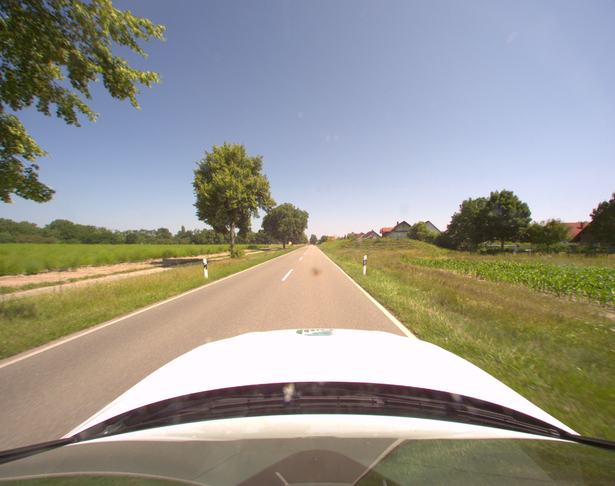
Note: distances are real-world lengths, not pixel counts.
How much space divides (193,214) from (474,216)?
48.6 meters

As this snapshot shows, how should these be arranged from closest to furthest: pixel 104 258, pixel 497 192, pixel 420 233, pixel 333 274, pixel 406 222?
pixel 333 274 → pixel 104 258 → pixel 497 192 → pixel 420 233 → pixel 406 222

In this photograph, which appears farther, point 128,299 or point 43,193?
point 128,299

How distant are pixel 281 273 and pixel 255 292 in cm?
462

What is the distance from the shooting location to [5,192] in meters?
4.63

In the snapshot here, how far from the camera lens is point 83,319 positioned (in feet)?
14.8

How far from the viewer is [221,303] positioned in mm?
5971

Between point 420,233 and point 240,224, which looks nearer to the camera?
point 240,224

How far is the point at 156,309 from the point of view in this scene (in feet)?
18.6

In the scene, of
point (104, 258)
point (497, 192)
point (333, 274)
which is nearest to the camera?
point (333, 274)

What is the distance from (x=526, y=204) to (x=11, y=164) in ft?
169

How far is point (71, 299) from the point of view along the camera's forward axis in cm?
630

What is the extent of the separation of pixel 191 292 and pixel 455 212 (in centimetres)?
5732

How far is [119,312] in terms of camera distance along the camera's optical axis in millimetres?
5241

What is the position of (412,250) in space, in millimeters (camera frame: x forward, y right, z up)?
(37435, 16355, -1330)

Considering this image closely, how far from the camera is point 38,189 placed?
491cm

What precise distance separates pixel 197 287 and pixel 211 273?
4.02 meters

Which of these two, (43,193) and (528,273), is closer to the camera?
(43,193)

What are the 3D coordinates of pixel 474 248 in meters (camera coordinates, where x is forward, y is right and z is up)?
(55.85, 39.39, -1.63)

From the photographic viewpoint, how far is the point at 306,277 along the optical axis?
402 inches

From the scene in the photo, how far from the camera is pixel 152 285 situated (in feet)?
30.1

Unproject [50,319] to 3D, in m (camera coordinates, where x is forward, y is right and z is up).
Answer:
(4.87, -5.53, -1.62)

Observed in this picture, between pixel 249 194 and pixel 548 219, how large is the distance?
44.7 metres
